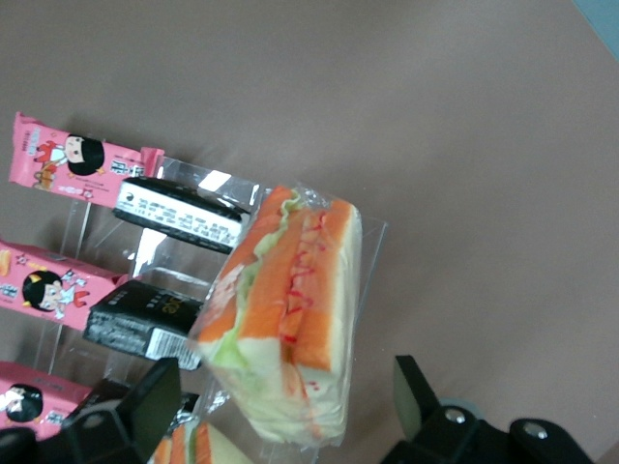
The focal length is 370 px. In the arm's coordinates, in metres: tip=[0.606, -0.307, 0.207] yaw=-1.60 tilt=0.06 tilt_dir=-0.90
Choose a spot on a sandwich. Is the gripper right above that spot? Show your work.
Sandwich: pixel (290, 319)
Going straight down, the gripper lands at: (290, 360)
Offset right in the picture: about 0.002 m
Offset up in the picture: about 0.029 m
Picture right, in the arm's axes = (cos(yaw), sin(yaw)) = (cos(-1.60), sin(-1.60)) = (-0.029, -1.000)
Picture up, in the arm's axes = (-sin(yaw), cos(yaw)) = (1.000, -0.029)
Move = offset right * picture right + offset up * picture up = 0.002 * (-0.029, -1.000) + 0.029 * (1.000, -0.029) = (0.029, -0.003) m
New position = tip + move = (0.606, -0.307) + (0.029, -0.003) = (0.635, -0.310) m
Length of the move = sqrt(0.029^2 + (-0.003)^2) = 0.029 m
Lined up (within 0.02 m)? 0.029 >= 0.02, so no
